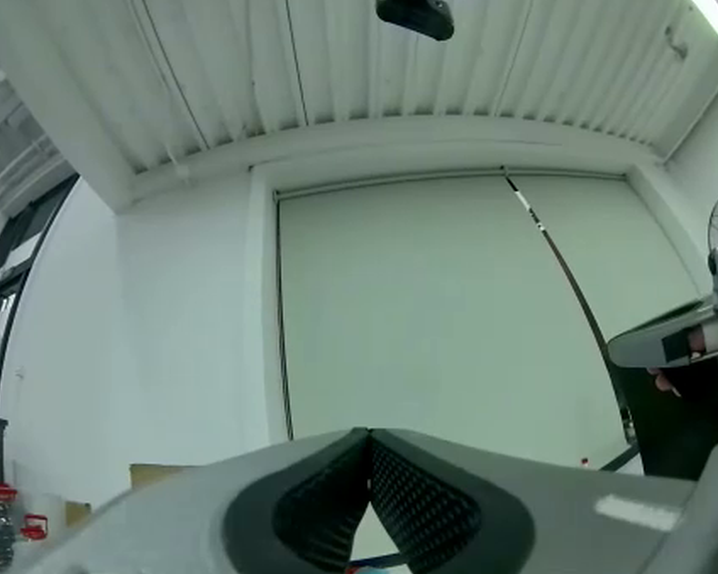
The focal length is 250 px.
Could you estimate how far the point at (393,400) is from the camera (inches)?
41.6 inches
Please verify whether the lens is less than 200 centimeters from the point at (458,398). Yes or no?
yes
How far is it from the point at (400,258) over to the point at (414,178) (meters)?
0.700 meters
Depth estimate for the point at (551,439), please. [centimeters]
91.9 centimeters
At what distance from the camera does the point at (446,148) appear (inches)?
64.6 inches
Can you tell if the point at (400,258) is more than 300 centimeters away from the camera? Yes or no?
no
